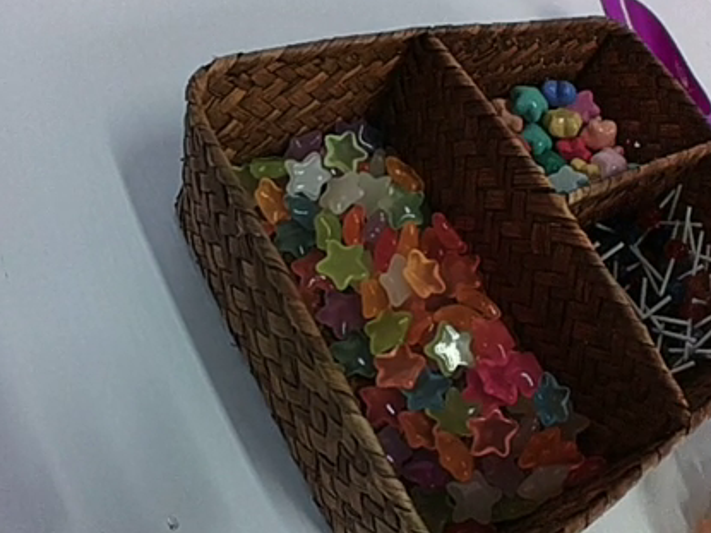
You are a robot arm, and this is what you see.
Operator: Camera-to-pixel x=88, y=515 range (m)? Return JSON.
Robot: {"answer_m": 0.177}
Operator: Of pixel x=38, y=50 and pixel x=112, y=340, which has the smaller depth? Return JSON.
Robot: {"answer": "pixel x=112, y=340"}
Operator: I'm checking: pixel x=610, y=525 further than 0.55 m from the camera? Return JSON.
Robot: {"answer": false}
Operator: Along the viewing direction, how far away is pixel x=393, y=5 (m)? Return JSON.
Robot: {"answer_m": 0.362}
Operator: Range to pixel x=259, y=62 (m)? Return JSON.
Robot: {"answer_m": 0.201}
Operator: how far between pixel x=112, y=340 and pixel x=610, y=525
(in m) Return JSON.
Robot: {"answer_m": 0.231}
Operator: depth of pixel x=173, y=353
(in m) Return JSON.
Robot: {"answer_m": 0.215}
